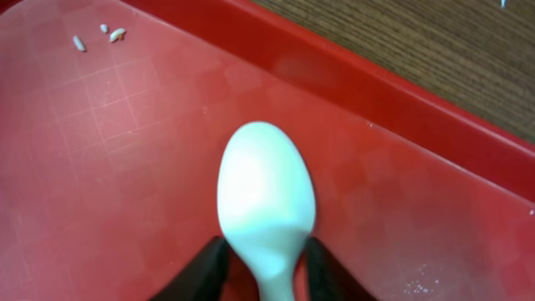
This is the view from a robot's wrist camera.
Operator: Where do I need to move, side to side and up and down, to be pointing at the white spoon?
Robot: right: 0.1 cm, up: 1.6 cm
